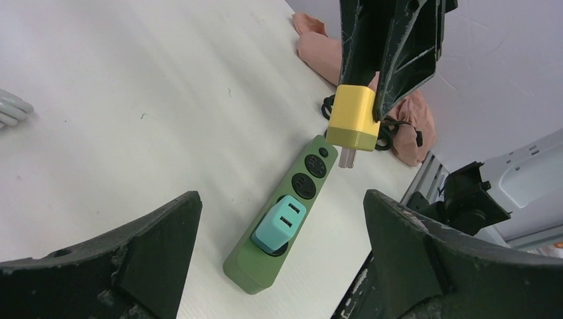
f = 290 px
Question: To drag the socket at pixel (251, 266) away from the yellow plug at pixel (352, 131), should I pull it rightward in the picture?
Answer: no

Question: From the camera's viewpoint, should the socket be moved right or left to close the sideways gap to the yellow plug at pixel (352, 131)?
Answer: right

